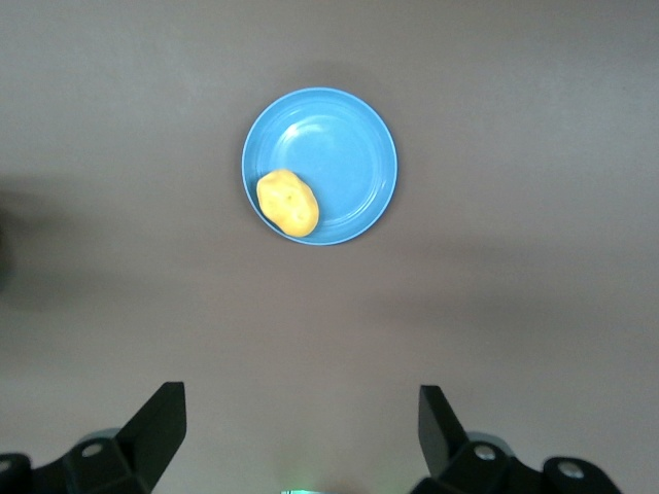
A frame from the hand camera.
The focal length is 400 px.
Which is at a greater distance from the camera, the spot at pixel (309, 121) or the spot at pixel (402, 329)?
In terms of distance to the camera, between the spot at pixel (309, 121) and the spot at pixel (402, 329) the larger belongs to the spot at pixel (402, 329).
Depth to the blue plate seen at (350, 155), please. Use cm.
The blue plate seen at (350, 155) has a depth from the camera of 52.6 centimetres.
Check: the spot at pixel (403, 184) nearer than 110 centimetres to camera?
Yes
What's the spatial distance between the blue plate seen at (350, 155) and the spot at pixel (309, 121) in cm?
In the real scene, the blue plate seen at (350, 155) and the spot at pixel (309, 121) are separated by 6.9 centimetres, point to point.
How distant is the spot at pixel (287, 163) from the spot at pixel (508, 285) in cm?
The segment joining the spot at pixel (508, 285) and the spot at pixel (287, 163) has a length of 35.9 centimetres.
From the camera's point of view, is the spot at pixel (287, 163) more than 30 centimetres away?
Yes
